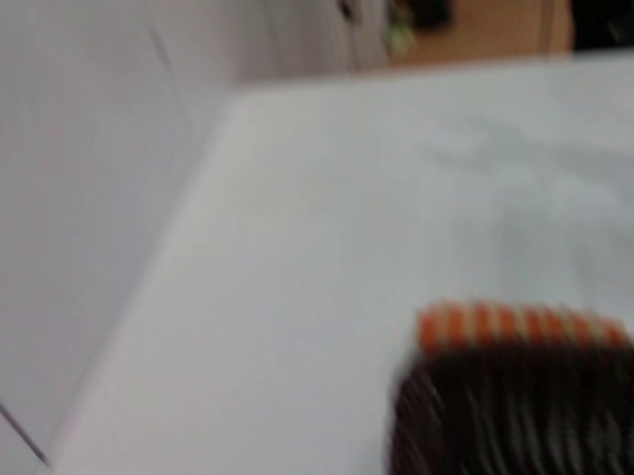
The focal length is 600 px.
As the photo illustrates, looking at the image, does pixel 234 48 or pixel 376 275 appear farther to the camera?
pixel 234 48

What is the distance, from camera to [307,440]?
0.44 m

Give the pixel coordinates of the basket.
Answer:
(515, 417)

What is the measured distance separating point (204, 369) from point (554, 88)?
520 mm

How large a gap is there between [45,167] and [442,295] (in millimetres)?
336

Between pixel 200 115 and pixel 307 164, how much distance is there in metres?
0.14

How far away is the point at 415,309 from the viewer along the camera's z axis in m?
0.51

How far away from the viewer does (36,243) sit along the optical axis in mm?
450

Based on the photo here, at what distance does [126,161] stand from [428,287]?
294 millimetres

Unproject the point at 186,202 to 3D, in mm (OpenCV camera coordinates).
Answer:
(-137, -42, 667)

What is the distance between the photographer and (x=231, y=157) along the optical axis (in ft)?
2.50

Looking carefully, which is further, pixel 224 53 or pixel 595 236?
pixel 224 53

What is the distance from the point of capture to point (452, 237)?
0.57 m

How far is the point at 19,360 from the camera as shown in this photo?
0.43m

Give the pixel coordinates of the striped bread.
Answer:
(520, 328)

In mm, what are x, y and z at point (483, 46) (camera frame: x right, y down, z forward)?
(505, -566, 1771)

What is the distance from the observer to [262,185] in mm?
706

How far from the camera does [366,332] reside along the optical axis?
0.51 metres
